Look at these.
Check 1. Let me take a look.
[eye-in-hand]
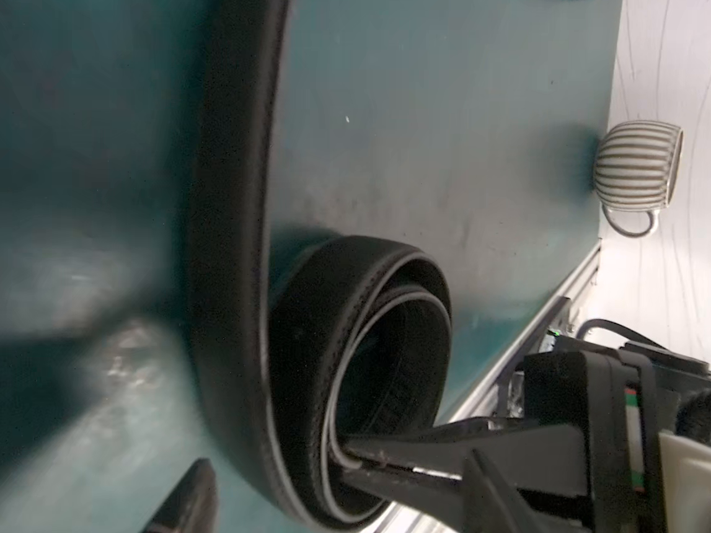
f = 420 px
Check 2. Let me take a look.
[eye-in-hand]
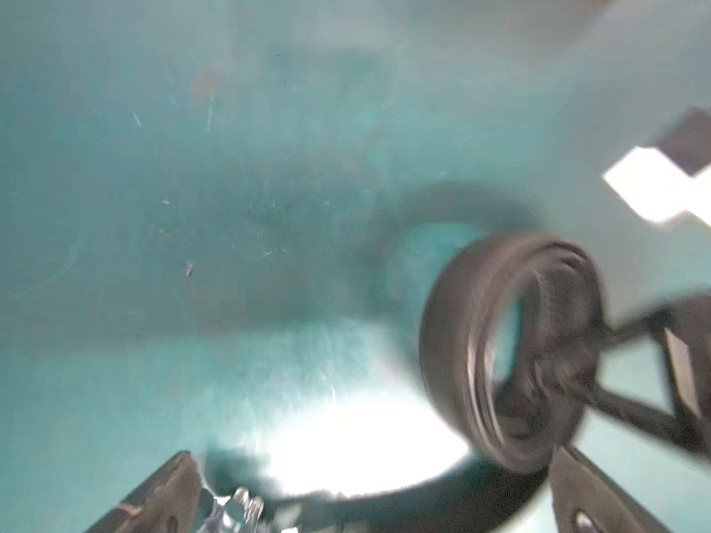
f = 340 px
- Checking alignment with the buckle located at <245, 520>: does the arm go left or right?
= left
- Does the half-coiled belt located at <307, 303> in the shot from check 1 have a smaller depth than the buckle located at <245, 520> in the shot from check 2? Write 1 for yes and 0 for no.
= 1
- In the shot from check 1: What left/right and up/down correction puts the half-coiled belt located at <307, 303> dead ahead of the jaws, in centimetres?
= left 0.6 and up 1.6
